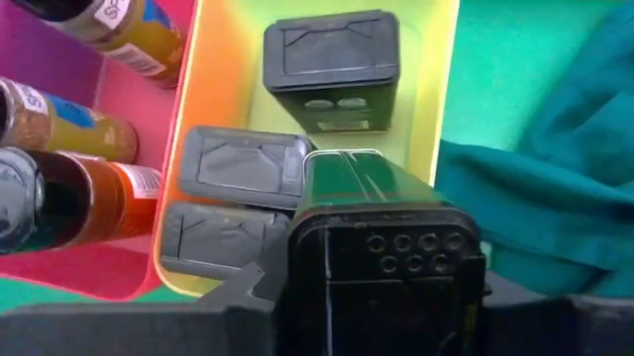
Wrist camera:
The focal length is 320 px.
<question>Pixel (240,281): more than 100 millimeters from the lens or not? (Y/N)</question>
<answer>N</answer>
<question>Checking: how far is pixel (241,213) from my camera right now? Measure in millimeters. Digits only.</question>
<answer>132</answer>
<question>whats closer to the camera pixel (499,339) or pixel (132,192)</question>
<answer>pixel (499,339)</answer>
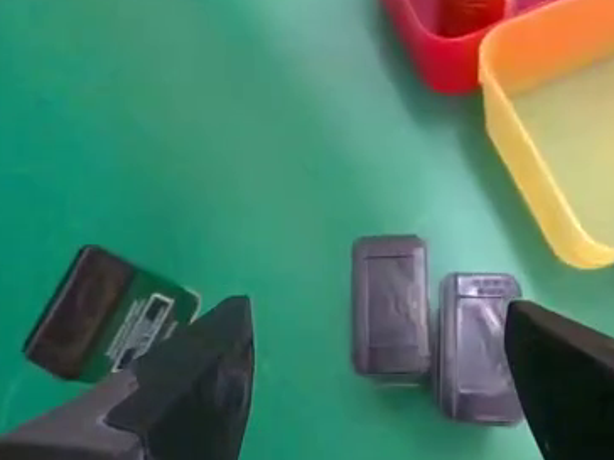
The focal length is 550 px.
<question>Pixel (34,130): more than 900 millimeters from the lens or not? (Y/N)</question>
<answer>N</answer>
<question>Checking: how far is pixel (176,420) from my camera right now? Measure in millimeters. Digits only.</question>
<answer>69</answer>
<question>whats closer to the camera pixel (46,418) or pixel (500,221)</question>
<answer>pixel (46,418)</answer>
